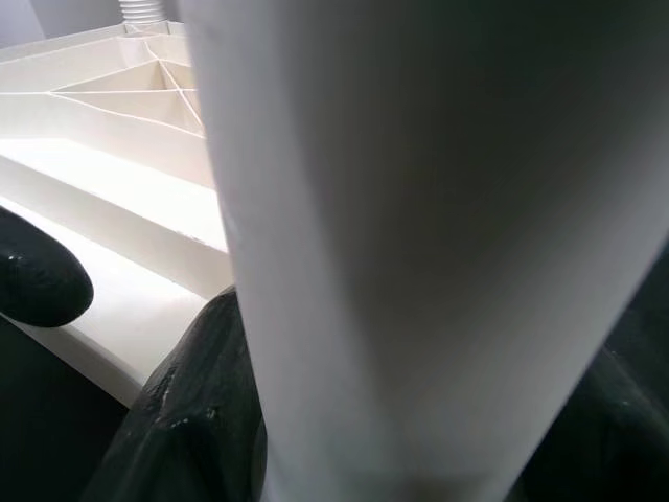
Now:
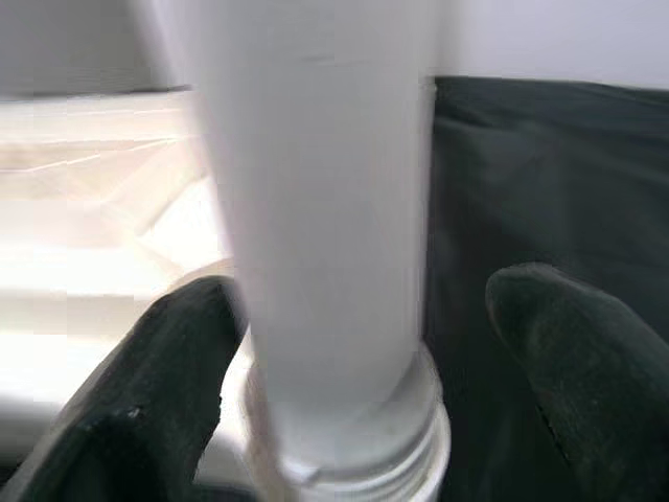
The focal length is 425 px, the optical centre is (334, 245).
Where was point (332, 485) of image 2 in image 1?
out of view
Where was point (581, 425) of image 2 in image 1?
on the gripper
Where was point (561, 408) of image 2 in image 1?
on the gripper
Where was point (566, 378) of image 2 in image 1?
on the gripper
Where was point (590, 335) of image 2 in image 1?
on the gripper
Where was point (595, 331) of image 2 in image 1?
on the gripper
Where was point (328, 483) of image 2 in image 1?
out of view
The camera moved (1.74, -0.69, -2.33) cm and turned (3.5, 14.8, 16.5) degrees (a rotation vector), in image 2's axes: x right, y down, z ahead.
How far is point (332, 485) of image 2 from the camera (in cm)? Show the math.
Match in image 1: out of view, so can't triangulate
Depth by eye ≈ 8.8 cm
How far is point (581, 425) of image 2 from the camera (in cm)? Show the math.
Match in image 1: it moves with the camera, so can't triangulate
Depth by eye ≈ 6.6 cm
